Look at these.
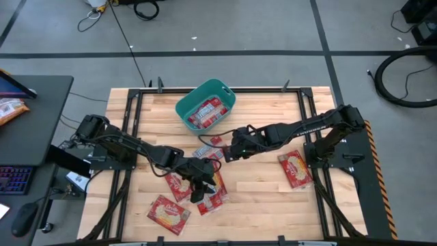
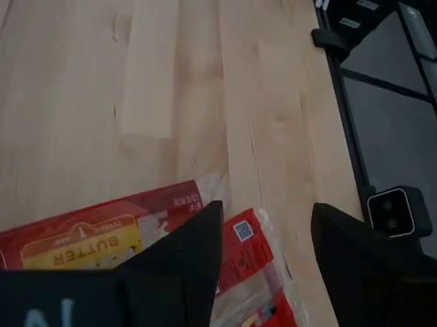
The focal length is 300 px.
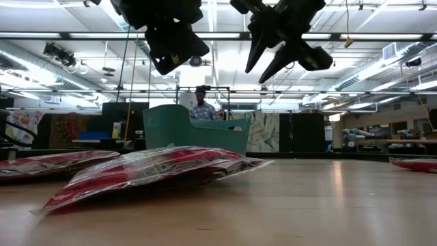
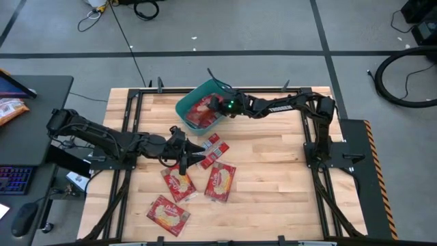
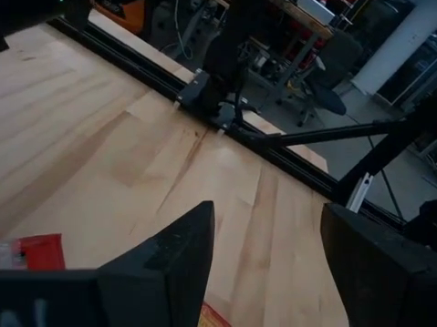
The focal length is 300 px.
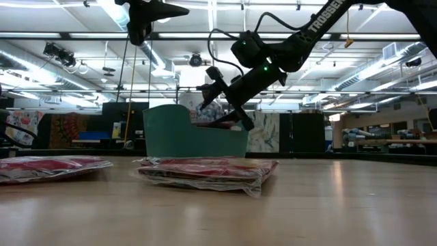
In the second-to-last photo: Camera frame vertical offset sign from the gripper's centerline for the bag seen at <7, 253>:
down
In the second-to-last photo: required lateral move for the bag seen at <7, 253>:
left
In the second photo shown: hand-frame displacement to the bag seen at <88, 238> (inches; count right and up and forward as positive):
[-4.1, -1.8, +2.1]
